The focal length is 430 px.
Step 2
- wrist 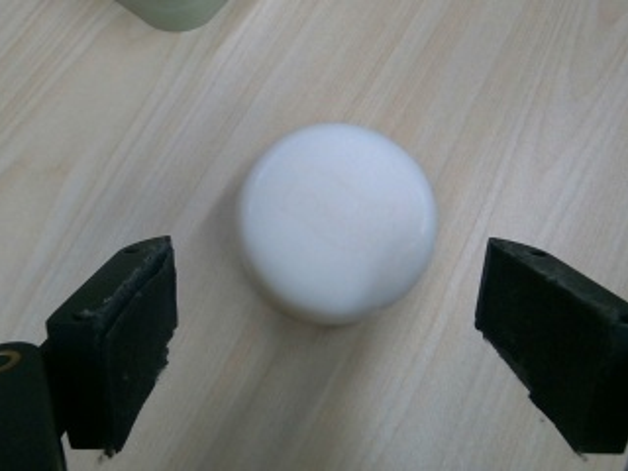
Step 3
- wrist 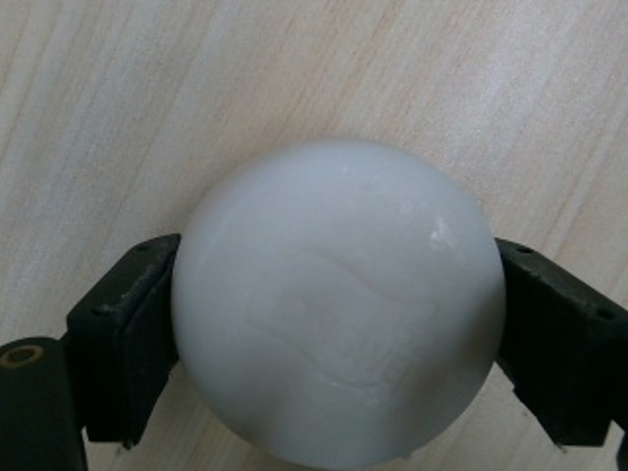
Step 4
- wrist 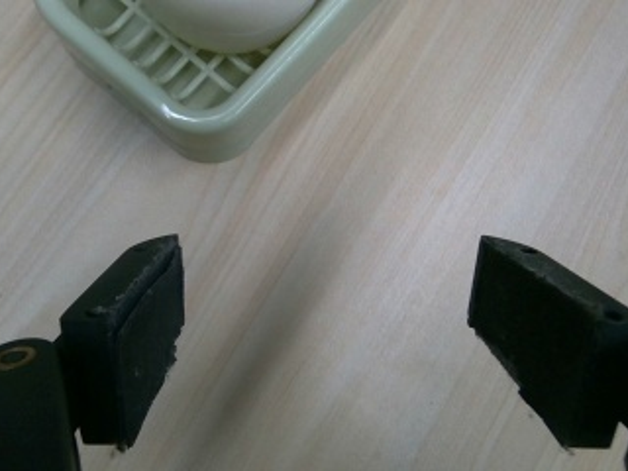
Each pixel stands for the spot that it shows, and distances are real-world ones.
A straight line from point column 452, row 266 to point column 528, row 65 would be 3.7 in long.
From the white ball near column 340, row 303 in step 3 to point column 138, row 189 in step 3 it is 2.5 in.
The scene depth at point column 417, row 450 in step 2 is 6.0 in.
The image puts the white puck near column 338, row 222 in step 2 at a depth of 5.1 in.
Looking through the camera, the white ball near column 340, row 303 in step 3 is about 2.9 in away.
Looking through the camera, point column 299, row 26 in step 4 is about 5.5 in away.
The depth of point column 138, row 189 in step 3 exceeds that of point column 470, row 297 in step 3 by 1.1 in.
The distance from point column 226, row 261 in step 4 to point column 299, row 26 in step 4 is 3.4 in.
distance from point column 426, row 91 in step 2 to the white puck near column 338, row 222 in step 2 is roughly 3.5 in
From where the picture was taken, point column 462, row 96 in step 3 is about 4.4 in away.
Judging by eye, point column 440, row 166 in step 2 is 7.0 in from the camera.
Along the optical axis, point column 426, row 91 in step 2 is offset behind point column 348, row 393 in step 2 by 1.1 in.
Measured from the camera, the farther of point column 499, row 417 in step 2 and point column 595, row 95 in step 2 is point column 595, row 95 in step 2.
